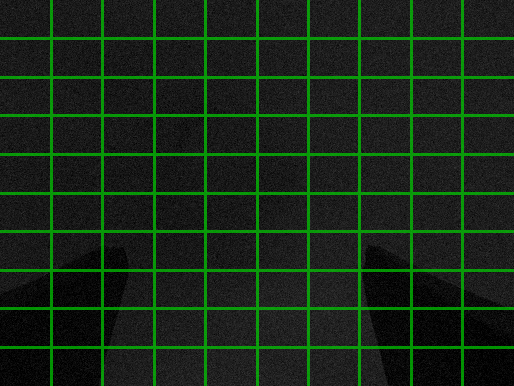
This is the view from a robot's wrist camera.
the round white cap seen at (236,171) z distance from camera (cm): 23.2
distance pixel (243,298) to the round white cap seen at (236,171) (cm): 7.2
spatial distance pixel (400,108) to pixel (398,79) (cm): 1.7
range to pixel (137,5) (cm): 22.2
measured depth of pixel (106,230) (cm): 21.9
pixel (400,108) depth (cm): 24.9
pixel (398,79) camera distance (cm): 24.9
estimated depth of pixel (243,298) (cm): 23.2
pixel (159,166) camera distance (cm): 22.4
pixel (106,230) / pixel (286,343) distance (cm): 12.2
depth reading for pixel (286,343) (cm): 23.7
